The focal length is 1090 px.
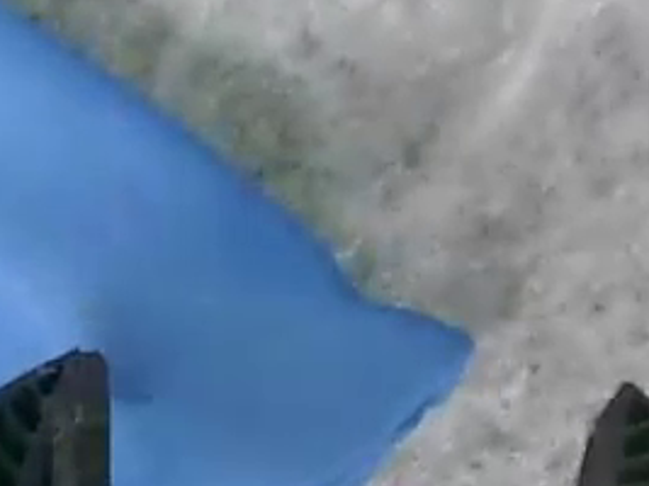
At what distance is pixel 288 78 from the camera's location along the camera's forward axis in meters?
0.144

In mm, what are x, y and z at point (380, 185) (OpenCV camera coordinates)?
(8, -8, 152)

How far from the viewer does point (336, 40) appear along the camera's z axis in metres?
0.142

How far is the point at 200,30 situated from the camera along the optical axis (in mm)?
139

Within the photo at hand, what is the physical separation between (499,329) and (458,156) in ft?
0.093

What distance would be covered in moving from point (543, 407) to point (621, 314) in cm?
1.8

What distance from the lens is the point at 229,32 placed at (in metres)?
0.140

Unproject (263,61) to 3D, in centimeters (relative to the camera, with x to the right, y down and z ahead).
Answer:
(-0.8, -2.4, 14.2)

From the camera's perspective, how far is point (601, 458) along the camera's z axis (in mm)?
115

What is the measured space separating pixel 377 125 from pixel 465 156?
0.043 feet

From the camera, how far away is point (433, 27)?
0.470 ft

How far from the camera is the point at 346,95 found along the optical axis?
0.478 feet

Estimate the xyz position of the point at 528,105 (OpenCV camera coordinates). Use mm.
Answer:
(27, -18, 150)

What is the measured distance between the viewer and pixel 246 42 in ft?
0.462

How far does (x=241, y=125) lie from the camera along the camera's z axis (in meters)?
0.146
